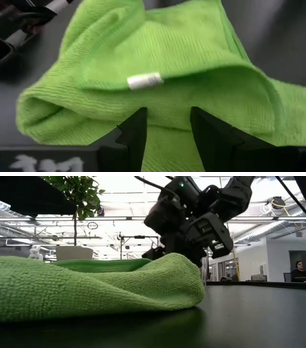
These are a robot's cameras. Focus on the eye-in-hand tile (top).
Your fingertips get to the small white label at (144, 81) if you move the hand 0.6in left, 1.0in up and 0.2in back.
